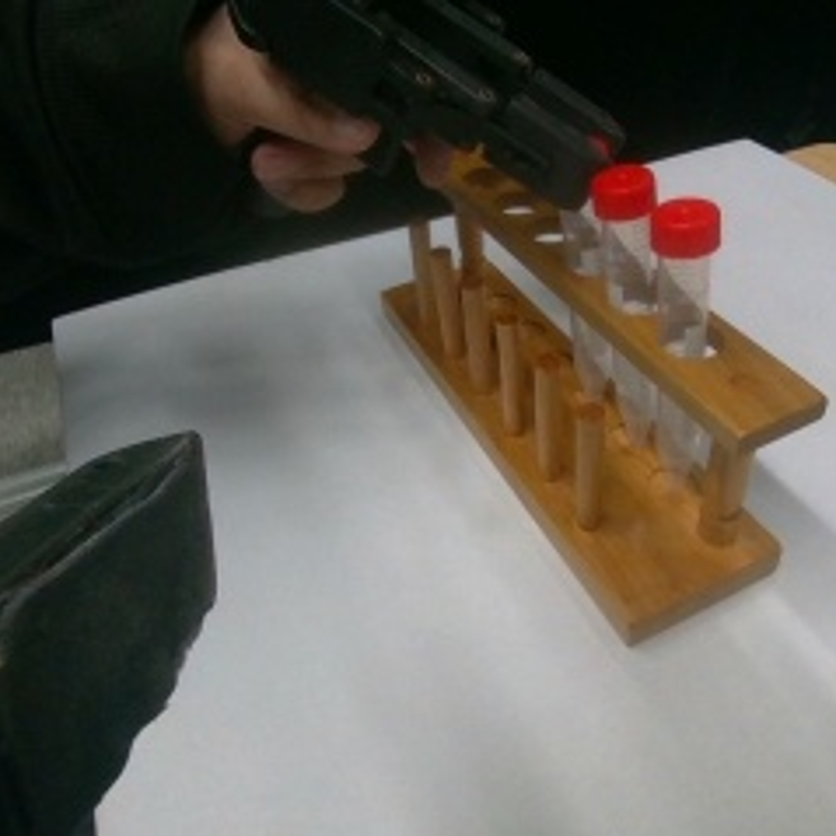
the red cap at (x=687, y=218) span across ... 2 centimeters
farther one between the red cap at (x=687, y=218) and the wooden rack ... The wooden rack
